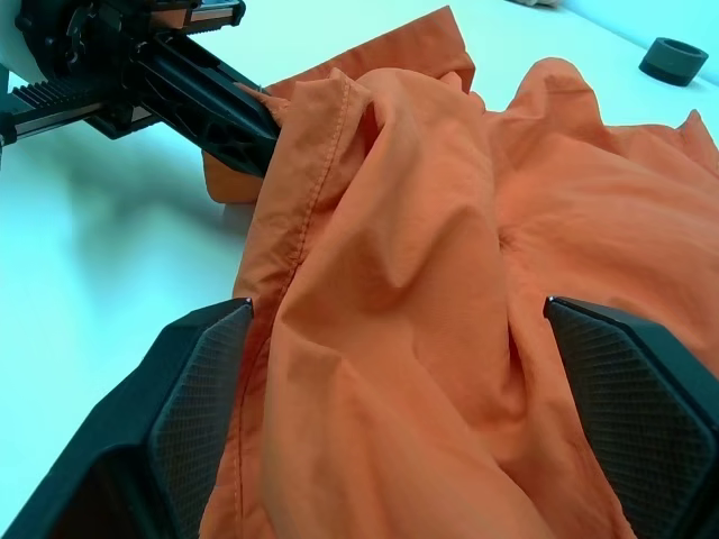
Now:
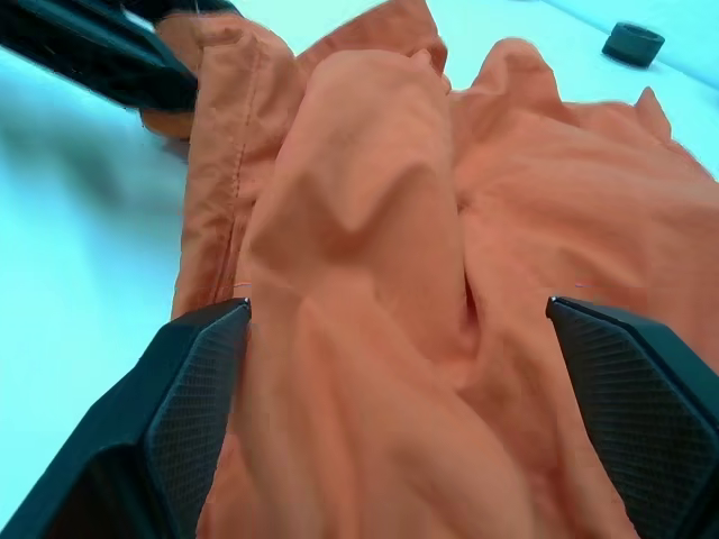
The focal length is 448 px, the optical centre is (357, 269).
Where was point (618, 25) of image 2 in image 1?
[658, 40]
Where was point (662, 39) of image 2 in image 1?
[705, 55]
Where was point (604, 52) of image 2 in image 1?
[642, 68]
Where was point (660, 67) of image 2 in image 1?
[700, 84]
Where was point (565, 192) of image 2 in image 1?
[614, 234]
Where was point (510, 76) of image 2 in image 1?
[549, 100]
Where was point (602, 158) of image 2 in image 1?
[651, 194]
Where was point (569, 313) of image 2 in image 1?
on the gripper
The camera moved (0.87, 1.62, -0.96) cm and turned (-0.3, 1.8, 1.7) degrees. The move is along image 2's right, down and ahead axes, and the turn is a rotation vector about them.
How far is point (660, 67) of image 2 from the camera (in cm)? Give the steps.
Same point in image 1: (700, 84)
Lens distortion: small
Corrected for the turn = (700, 84) rotated by (0.3, -1.8, -1.7) degrees = (673, 76)
Shift in x = 673 - 660 = 13 px
Pixels from centre = 673 - 357 = 316 px
Depth = (focal length · move right - pixels from centre · move ahead) / shift = (448 · 0.87 - 316 · (-0.96)) / 13 = (389.76 - (-303.36)) / 13 = 693.12 / 13 = 53.3 cm
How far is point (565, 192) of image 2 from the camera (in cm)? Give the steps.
Same point in image 1: (614, 234)
Lens distortion: small
Corrected for the turn = (614, 234) rotated by (0.3, -1.8, -1.7) degrees = (595, 225)
Shift in y = 225 - 192 = 33 px
Pixels from centre = 225 - 269 = -44 px
Depth = (focal length · move down - pixels from centre · move ahead) / shift = (448 · 1.62 - (-44) · (-0.96)) / 33 = (725.76 - 42.24) / 33 = 683.52 / 33 = 20.7 cm
